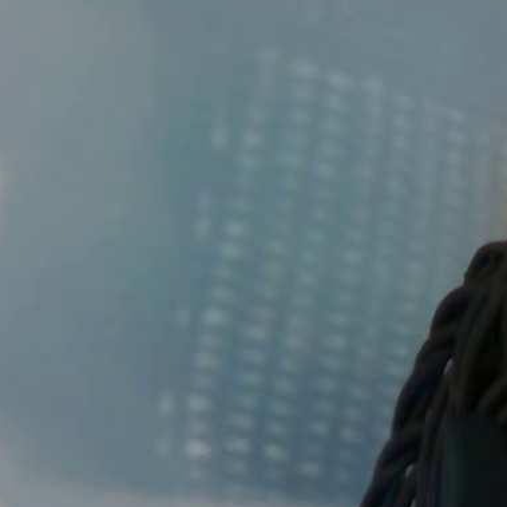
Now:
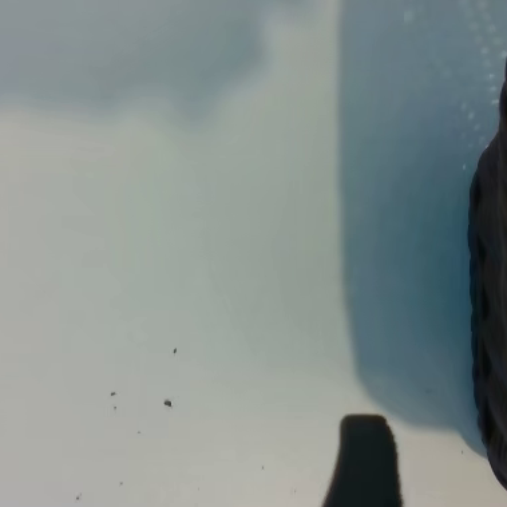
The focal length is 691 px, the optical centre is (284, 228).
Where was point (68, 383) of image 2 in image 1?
out of view
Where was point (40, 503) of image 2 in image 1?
out of view
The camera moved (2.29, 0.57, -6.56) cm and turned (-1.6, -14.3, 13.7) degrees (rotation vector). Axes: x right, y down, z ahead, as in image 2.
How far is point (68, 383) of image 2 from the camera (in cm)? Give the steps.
Same point in image 1: out of view, so can't triangulate
Depth ≈ 25.6 cm
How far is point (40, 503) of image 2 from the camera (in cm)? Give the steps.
Same point in image 1: out of view, so can't triangulate
Depth ≈ 25.5 cm
